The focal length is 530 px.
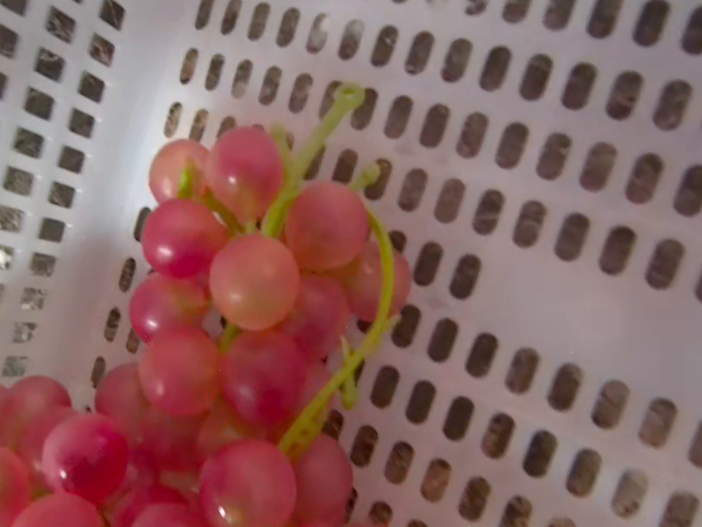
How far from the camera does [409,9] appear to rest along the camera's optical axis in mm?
149

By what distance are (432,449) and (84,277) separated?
0.111m

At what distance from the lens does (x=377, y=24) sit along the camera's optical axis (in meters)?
0.150

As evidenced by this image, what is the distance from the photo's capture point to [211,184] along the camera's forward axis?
0.418ft

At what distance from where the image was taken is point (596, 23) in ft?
0.465

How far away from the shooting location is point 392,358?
14.3cm

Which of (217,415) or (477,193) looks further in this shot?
(477,193)

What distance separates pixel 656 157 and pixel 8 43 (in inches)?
6.07

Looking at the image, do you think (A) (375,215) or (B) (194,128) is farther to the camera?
(B) (194,128)

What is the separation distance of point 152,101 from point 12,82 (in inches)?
1.68

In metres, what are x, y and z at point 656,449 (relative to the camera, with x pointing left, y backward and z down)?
(-0.065, -0.131, 0.039)

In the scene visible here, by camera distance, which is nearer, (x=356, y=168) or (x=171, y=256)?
(x=171, y=256)

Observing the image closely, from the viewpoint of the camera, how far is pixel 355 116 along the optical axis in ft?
0.490

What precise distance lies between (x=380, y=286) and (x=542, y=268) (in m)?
0.039

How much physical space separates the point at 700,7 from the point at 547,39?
30 mm

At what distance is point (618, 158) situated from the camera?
5.41 inches

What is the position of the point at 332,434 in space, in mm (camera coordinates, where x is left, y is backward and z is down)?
(6, -144, 43)

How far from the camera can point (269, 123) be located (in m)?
0.153

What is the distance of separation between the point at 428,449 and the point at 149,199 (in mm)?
105

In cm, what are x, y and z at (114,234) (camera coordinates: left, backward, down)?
(7.5, -15.7, -0.8)

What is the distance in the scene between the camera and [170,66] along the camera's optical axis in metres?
0.159
